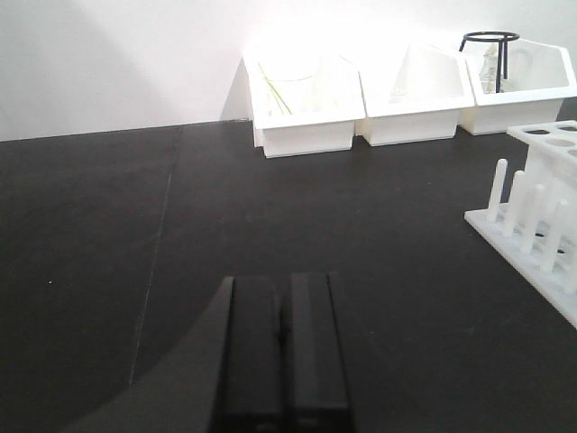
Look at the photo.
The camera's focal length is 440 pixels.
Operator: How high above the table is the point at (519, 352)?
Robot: Approx. 0.0 cm
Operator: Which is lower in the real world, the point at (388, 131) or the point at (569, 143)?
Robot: The point at (388, 131)
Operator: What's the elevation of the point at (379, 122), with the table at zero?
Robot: Approx. 3.8 cm
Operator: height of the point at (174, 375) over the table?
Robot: Approx. 19.0 cm
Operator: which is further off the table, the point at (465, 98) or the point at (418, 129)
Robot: The point at (465, 98)
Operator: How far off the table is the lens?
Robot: Approx. 25.0 cm
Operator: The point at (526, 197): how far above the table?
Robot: Approx. 4.6 cm
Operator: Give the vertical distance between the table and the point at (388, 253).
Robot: Approx. 0.0 cm
